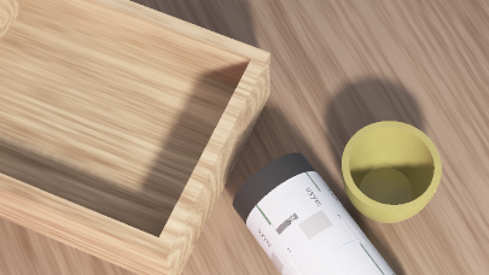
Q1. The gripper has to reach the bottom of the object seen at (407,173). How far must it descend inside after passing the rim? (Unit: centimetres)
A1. 3.8

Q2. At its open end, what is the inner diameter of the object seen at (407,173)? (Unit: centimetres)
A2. 5.1

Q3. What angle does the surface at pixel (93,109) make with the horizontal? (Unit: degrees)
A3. 0

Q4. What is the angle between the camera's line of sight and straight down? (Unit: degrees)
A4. 27

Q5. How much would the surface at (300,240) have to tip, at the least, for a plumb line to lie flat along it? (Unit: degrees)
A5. 63

